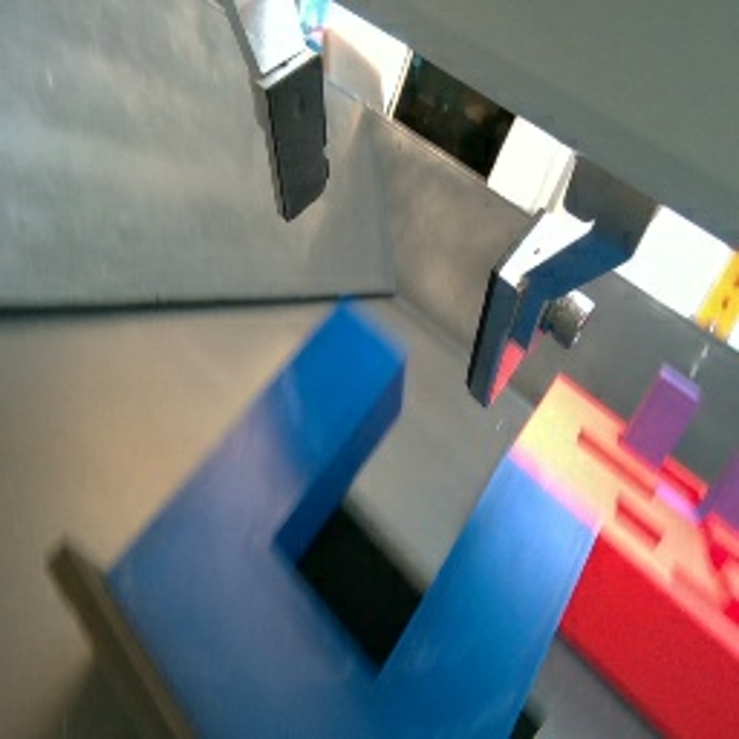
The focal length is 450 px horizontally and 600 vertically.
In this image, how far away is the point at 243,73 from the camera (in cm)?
41.2

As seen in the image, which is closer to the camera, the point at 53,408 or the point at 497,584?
the point at 497,584

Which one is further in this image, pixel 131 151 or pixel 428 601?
pixel 131 151

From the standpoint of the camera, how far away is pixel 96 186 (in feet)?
0.899

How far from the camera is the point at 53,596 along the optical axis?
0.145 m

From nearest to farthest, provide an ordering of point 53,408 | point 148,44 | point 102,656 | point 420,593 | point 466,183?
point 102,656, point 420,593, point 53,408, point 148,44, point 466,183

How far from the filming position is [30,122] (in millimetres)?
248

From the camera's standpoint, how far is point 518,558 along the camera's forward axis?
0.407ft

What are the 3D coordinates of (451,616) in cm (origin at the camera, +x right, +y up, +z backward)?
(2.4, -4.9, -11.8)

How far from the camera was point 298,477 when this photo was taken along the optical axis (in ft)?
0.442

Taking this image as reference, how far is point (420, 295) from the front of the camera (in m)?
0.591

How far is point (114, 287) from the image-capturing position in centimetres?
27.2

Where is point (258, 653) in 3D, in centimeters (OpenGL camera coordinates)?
(-2.6, -5.5, -11.4)

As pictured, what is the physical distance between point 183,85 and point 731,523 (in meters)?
0.492

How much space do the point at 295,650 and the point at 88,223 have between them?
0.241m

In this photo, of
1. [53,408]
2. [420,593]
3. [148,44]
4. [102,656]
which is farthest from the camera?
[148,44]

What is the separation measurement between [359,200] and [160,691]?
1.649 ft

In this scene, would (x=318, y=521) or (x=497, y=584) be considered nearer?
(x=497, y=584)

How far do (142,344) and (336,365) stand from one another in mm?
167

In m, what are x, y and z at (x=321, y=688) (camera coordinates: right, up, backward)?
(-0.010, -0.059, -0.110)

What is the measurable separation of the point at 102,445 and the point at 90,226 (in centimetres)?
12.1

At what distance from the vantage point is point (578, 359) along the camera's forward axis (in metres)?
0.514

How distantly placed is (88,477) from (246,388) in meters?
0.112
